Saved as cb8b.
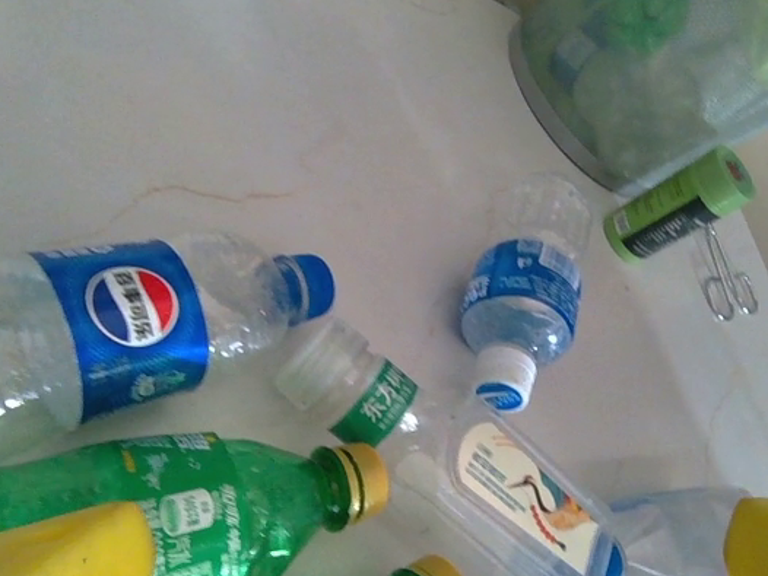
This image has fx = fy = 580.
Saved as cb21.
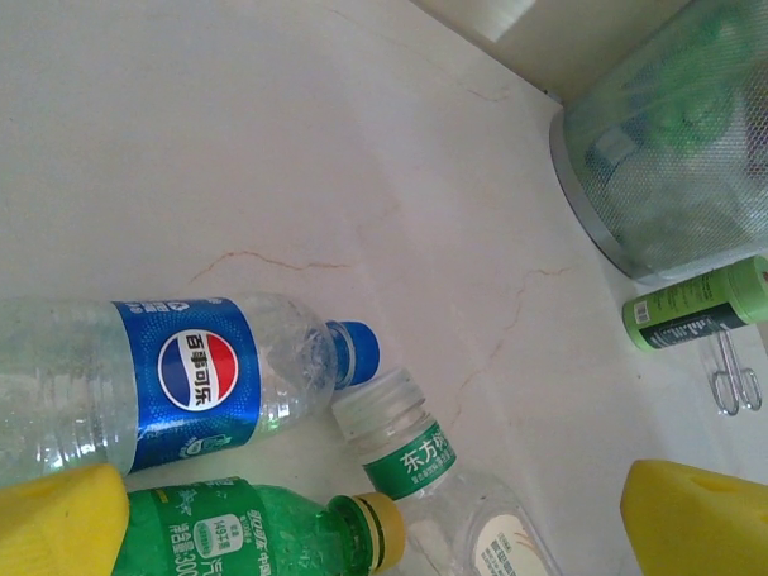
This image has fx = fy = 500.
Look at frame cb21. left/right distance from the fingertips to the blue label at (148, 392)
Probably 0.066 meters left.
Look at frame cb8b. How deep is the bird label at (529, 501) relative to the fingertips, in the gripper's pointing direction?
0.112 meters ahead.
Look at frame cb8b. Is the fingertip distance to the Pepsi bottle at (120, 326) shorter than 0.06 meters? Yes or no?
no
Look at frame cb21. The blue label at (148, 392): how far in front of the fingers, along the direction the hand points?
About 0.052 meters, forward only.
